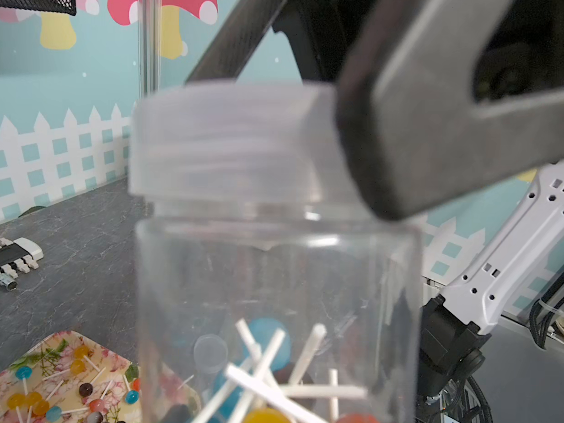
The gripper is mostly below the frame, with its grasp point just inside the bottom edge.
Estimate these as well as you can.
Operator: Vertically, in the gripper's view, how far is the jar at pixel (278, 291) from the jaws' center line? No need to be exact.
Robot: up by 6 centimeters
